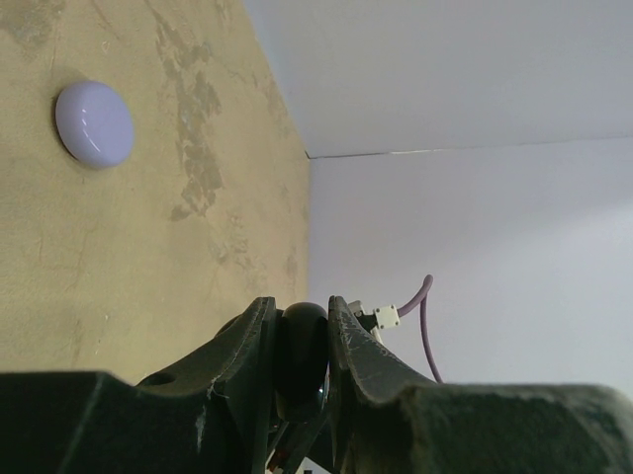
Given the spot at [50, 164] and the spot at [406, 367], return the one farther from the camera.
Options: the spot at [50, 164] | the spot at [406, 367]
the spot at [50, 164]

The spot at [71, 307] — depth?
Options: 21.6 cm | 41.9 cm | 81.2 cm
21.6 cm

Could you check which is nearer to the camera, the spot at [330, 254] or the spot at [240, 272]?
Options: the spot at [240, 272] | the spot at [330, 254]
the spot at [240, 272]

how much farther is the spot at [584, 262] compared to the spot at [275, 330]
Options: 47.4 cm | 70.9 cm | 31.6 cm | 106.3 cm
70.9 cm

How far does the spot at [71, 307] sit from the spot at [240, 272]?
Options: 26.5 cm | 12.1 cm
26.5 cm

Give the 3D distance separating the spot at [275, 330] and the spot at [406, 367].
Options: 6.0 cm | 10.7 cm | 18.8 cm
6.0 cm

